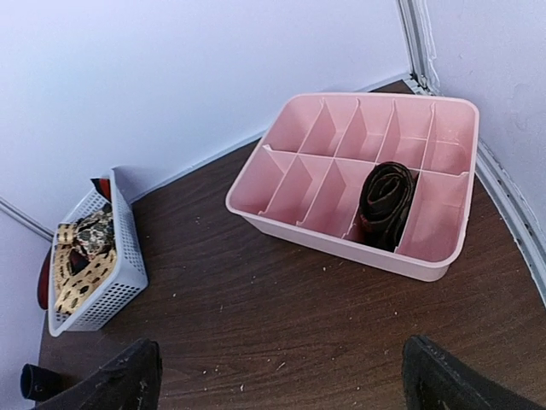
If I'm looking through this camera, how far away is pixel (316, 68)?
0.515 metres
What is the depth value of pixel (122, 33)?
0.407 metres
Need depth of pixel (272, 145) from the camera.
0.455 metres
